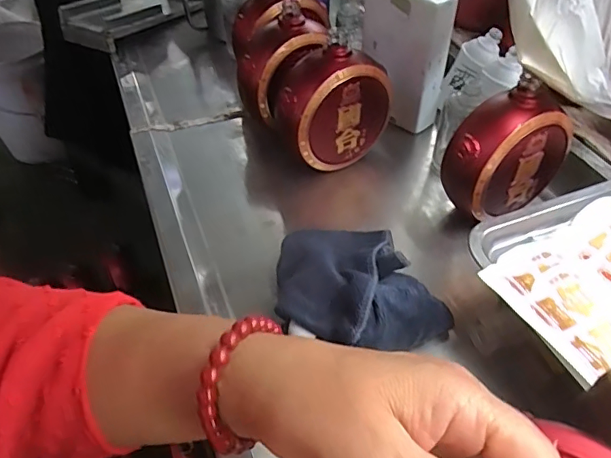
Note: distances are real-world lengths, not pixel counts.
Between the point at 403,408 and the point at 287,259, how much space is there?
1.000 feet

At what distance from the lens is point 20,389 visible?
0.253m

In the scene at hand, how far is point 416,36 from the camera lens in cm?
57.1

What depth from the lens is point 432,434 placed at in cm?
17.2

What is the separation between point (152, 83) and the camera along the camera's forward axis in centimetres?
84.7

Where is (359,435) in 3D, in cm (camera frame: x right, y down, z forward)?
(1.8, 6.9, 16.3)

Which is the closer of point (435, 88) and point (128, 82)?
point (435, 88)

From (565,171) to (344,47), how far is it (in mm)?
288

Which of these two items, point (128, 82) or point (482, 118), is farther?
point (128, 82)

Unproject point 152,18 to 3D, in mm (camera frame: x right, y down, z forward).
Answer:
(-250, -347, 837)

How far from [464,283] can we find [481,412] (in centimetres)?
32.0

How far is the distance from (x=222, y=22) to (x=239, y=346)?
2.266 ft

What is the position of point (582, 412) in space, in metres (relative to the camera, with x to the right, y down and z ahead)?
(0.156, 0.103, 0.267)

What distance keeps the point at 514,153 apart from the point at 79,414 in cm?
41.1

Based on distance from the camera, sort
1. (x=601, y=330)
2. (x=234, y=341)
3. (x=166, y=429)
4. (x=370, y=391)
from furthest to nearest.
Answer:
1. (x=601, y=330)
2. (x=166, y=429)
3. (x=234, y=341)
4. (x=370, y=391)

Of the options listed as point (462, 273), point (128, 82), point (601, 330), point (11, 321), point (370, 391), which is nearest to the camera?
point (370, 391)

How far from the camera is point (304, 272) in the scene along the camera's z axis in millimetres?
437

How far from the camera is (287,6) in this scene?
0.565 meters

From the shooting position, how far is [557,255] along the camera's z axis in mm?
426

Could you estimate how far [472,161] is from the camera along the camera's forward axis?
18.32 inches

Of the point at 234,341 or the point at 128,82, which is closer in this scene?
the point at 234,341

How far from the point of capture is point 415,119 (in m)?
0.625

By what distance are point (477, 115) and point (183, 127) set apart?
37.7cm
